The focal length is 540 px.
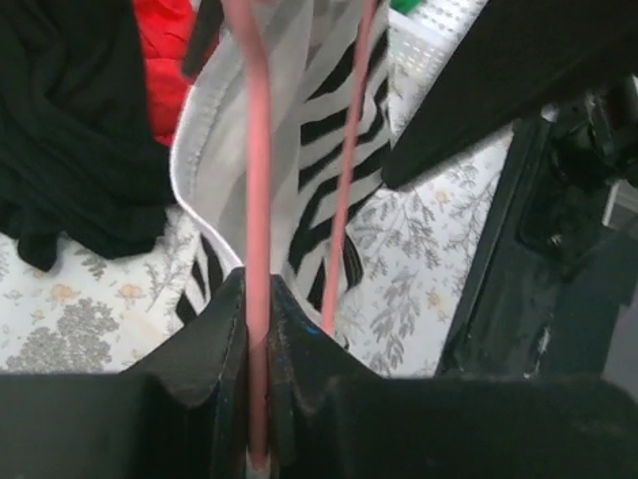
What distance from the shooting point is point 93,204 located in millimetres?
418

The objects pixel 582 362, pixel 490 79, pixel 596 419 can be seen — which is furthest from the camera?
pixel 582 362

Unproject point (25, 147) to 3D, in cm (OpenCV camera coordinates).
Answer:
(-23.5, -7.3, 40.1)

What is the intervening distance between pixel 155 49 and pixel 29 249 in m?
0.198

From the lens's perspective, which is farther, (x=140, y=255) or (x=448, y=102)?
(x=140, y=255)

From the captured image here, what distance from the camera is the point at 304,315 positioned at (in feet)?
0.353

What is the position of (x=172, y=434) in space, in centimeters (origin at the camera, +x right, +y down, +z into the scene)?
(-1.1, 1.4, 3.9)

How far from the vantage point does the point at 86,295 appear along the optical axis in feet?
1.458

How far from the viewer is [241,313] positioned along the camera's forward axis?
0.351ft

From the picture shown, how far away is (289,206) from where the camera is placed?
0.588ft

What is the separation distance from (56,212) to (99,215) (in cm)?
3.5

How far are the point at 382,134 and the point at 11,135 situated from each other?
0.334 meters

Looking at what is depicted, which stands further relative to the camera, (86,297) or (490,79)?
(86,297)

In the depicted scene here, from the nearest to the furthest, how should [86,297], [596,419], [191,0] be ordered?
[596,419], [86,297], [191,0]

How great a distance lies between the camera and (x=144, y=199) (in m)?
0.438

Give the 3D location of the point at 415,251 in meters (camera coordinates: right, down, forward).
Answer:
(0.086, 0.010, 0.494)

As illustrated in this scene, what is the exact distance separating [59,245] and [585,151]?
470mm

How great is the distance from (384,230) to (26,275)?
32.0 centimetres

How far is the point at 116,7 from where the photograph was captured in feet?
1.287

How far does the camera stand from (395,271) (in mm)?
487

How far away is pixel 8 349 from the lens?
16.74 inches

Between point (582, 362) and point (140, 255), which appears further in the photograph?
point (582, 362)
